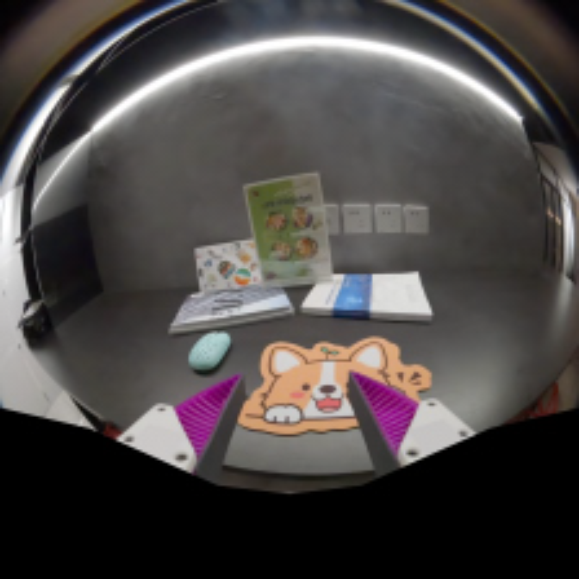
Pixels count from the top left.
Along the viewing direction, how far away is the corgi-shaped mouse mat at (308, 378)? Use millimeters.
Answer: Roughly 320 mm
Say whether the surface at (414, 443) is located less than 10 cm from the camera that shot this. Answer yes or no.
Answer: Yes
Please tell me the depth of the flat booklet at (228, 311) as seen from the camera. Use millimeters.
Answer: Roughly 538 mm
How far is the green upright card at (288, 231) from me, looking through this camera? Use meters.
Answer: Roughly 0.616 m
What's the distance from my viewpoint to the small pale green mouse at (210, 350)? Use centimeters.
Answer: Roughly 36.8 cm
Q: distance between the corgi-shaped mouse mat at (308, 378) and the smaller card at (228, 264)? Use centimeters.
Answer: Roughly 49.2 cm
